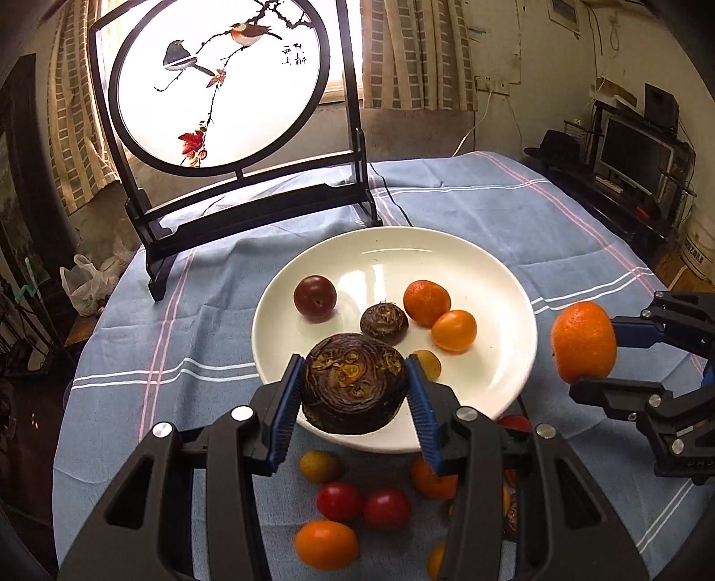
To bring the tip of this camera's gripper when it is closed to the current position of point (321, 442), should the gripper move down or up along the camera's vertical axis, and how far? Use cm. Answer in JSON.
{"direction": "down", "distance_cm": 7.8}

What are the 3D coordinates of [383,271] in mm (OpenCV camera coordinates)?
(34, -26, 311)

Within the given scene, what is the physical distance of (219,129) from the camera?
28.0cm

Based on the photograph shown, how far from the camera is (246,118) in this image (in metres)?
0.285

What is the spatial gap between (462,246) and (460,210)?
15.4 centimetres

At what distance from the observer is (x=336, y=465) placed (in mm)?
163

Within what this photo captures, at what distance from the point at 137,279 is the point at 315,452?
41.2 cm

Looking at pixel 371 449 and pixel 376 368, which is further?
pixel 371 449

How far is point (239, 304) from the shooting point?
0.305 meters

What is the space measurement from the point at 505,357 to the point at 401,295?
4.88 inches

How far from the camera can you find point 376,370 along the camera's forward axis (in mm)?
102

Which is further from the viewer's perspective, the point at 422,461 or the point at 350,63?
the point at 350,63

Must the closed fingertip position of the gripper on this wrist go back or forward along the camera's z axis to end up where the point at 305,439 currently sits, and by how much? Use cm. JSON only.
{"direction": "forward", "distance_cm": 5.8}

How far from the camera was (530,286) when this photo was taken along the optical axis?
0.904 ft

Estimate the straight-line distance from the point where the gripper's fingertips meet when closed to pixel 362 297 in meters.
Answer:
0.160

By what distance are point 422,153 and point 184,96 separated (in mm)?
1010

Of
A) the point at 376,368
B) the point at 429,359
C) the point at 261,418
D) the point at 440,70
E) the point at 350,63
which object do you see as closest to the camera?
the point at 261,418

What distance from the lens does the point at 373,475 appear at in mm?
165

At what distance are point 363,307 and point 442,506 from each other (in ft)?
0.648

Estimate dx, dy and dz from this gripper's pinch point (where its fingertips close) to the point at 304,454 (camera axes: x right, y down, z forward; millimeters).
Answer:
(-37, 86, 49)

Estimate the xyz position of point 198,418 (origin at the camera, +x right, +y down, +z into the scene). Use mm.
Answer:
(-138, 111, 198)

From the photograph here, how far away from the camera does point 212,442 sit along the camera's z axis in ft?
0.202

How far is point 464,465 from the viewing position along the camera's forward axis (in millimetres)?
60

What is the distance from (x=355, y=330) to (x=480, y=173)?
0.497 meters

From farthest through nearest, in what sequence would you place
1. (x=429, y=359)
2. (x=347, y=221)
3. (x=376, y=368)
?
(x=347, y=221), (x=429, y=359), (x=376, y=368)

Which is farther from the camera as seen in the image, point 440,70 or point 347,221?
point 440,70

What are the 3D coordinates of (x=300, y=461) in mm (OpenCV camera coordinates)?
(-40, 125, 175)
